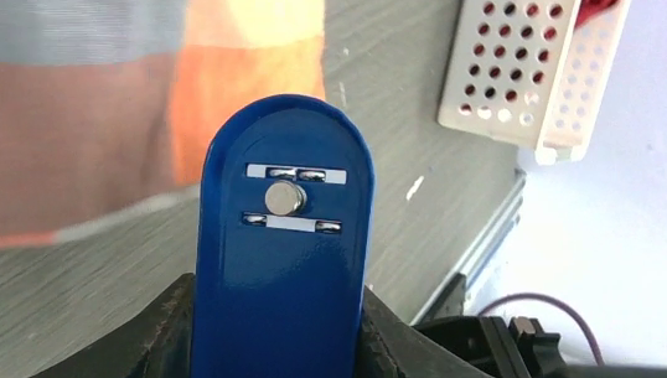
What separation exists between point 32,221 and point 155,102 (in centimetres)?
3.7

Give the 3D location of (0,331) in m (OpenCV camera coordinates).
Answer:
(-0.116, 0.050, 0.172)

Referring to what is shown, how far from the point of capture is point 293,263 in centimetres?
11.6

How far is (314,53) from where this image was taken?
183mm

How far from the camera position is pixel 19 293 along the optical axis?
0.175m

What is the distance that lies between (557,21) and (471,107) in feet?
0.261

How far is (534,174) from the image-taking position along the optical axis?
737 mm

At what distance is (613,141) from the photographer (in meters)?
0.663

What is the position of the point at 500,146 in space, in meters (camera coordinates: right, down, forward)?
(0.184, -0.046, 0.629)

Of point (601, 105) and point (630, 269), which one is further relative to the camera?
point (630, 269)

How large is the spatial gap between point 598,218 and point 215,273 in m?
0.702

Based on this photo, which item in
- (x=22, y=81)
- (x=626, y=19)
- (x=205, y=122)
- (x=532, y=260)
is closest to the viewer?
(x=22, y=81)

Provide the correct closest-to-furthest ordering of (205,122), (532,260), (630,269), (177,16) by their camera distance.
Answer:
1. (177,16)
2. (205,122)
3. (630,269)
4. (532,260)

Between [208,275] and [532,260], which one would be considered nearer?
[208,275]

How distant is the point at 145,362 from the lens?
8.0cm

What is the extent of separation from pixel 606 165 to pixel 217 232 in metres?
0.663

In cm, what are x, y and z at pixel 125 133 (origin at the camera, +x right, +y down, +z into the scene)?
(-4.5, -1.2, 11.2)

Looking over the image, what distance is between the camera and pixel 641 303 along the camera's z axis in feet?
2.426

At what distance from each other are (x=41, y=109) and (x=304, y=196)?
0.055 metres

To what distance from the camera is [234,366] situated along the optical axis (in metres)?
0.113

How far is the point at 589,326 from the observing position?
31.50 inches

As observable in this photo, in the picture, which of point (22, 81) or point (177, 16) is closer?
point (22, 81)

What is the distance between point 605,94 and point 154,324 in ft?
2.142
